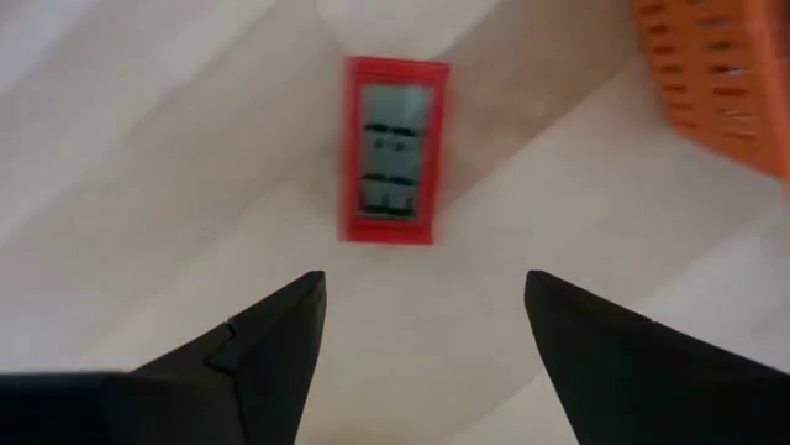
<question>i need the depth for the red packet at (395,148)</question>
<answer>14.0 cm</answer>
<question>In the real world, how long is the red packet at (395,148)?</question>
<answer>6.3 cm</answer>
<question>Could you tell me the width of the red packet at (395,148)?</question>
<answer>3.4 cm</answer>
